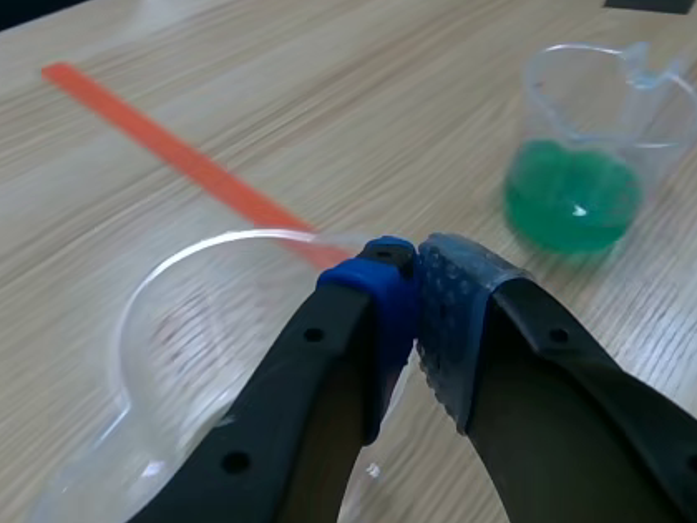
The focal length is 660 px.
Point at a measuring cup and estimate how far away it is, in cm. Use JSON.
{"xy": [571, 176], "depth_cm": 33.0}
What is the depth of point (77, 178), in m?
0.377
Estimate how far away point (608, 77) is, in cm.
37.4
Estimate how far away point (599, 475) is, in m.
0.075
